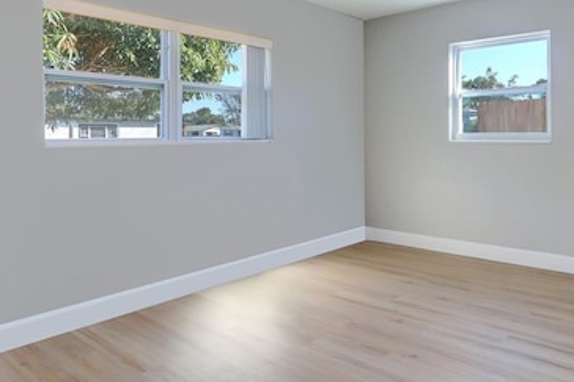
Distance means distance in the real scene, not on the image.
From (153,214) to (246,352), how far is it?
4.28 feet

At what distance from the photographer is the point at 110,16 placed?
3.14 metres

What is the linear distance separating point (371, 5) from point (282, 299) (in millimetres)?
2951

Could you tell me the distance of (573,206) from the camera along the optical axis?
3850 mm

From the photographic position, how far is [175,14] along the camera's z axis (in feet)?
11.3

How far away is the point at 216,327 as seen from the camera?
10.2 feet

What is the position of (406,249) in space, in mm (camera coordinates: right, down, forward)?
(1277, 598, 4914)

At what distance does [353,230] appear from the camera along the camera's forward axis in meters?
5.25

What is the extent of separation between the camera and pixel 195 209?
3774mm

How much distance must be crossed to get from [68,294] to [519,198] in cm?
371

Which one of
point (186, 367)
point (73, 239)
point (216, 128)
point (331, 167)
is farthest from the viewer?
point (331, 167)

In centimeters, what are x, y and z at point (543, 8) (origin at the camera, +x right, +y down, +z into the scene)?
(227, -161, 378)

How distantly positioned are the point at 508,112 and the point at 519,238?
1.17m

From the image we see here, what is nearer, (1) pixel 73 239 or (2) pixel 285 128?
(1) pixel 73 239

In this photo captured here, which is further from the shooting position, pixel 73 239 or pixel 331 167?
pixel 331 167

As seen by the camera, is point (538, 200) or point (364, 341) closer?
point (364, 341)

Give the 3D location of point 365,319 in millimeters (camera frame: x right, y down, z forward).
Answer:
(530, 833, 3137)

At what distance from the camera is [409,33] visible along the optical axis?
4.72m

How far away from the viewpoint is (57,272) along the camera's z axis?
122 inches

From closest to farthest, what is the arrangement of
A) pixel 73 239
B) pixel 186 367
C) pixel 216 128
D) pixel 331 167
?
pixel 186 367 < pixel 73 239 < pixel 216 128 < pixel 331 167

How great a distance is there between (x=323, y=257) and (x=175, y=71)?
234cm

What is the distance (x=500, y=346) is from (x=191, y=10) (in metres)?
3.15

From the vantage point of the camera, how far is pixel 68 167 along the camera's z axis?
3069 millimetres
